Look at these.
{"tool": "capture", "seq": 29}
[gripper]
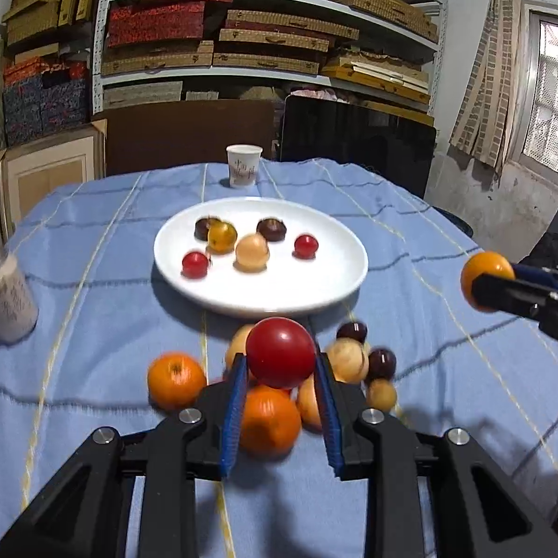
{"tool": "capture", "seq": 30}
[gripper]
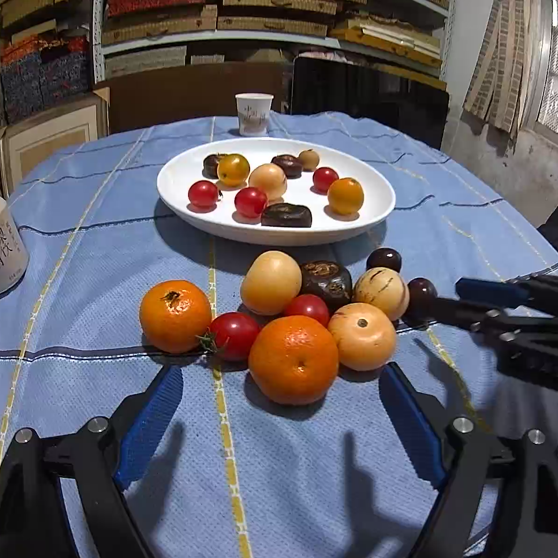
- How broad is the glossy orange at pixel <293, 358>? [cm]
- about 4.6 cm
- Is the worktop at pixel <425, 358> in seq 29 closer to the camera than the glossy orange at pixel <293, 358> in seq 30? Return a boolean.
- false
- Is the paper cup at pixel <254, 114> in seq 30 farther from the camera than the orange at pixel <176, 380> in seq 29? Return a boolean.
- true
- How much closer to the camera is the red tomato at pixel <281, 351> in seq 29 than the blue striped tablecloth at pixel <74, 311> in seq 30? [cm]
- 7.1 cm
